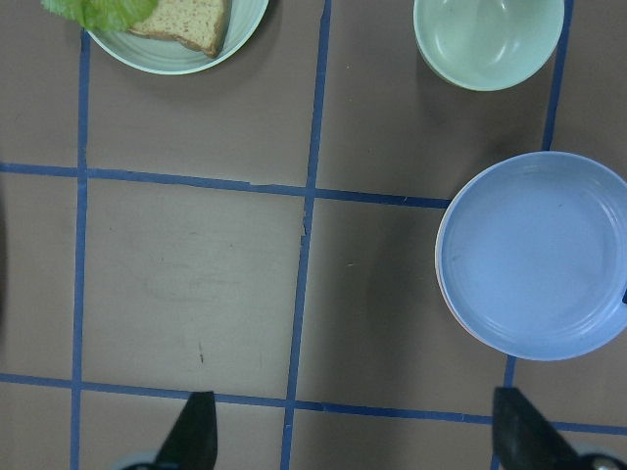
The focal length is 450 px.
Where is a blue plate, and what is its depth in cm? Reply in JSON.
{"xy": [532, 242], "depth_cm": 48.6}
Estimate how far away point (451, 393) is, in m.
0.515
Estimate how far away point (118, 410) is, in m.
0.518
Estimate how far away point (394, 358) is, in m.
0.510
